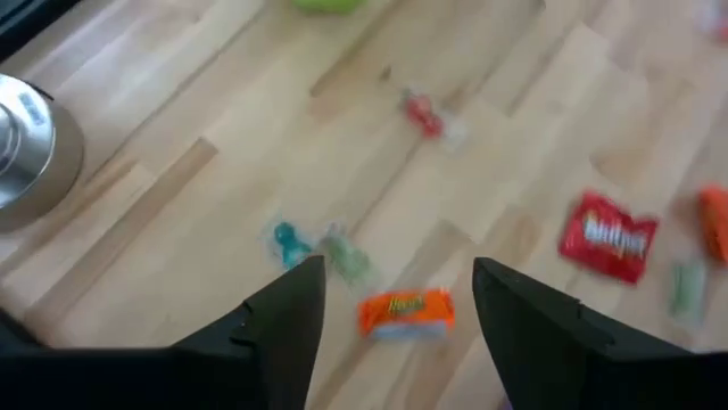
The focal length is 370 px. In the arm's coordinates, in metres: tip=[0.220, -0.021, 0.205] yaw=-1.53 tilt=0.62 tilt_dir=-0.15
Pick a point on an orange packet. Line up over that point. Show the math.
Orange packet: at (403, 313)
Going straight down, the gripper lands at: (346, 294)
Error right in the image ≈ 0.045 m
Error up in the image ≈ -0.017 m
Image right, in the arm's axes = (cos(yaw), sin(yaw)) = (cos(-1.53), sin(-1.53)) = (0.041, -0.999)
Image up, in the arm's axes = (-sin(yaw), cos(yaw)) = (0.999, 0.041)
Move = error right × image right + error up × image up = 0.045 × (0.041, -0.999) + (-0.017) × (0.999, 0.041) = (-0.015, -0.046) m
Target = tip + move = (0.220, -0.021) + (-0.015, -0.046) = (0.205, -0.067) m
Length of the move = √((-0.015)² + (-0.046)²) = 0.048 m
Lined up before the move (within 0.02 m)? 0.048 ≥ 0.02, so no
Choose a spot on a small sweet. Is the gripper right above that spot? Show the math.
Small sweet: at (607, 238)
Going straight down, the gripper lands at: (346, 294)
Error right in the image ≈ 0.237 m
Error up in the image ≈ 0.048 m
Image right, in the arm's axes = (cos(yaw), sin(yaw)) = (cos(-1.53), sin(-1.53)) = (0.041, -0.999)
Image up, in the arm's axes = (-sin(yaw), cos(yaw)) = (0.999, 0.041)
Move = error right × image right + error up × image up = 0.237 × (0.041, -0.999) + 0.048 × (0.999, 0.041) = (0.058, -0.235) m
Target = tip + move = (0.220, -0.021) + (0.058, -0.235) = (0.278, -0.256) m
Length of the move = √(0.058² + (-0.235)²) = 0.242 m
Lined up (within 0.02 m)? 0.242 ≥ 0.02, so no
